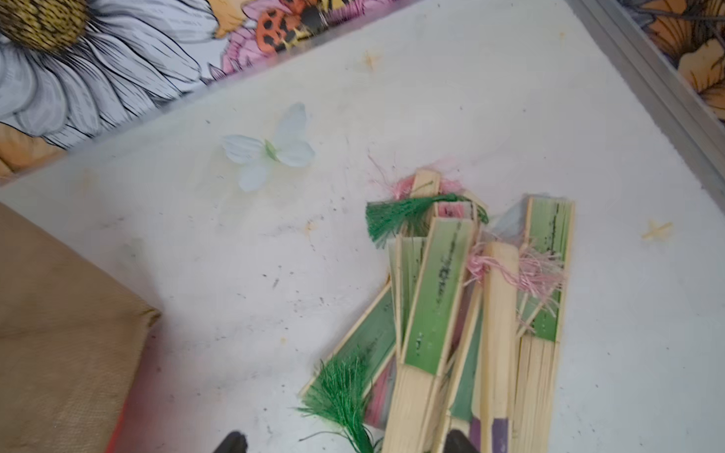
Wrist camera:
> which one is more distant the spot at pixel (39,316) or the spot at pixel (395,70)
the spot at pixel (395,70)
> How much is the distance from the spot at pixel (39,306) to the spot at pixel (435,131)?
348 millimetres
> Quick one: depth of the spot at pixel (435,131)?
341 millimetres
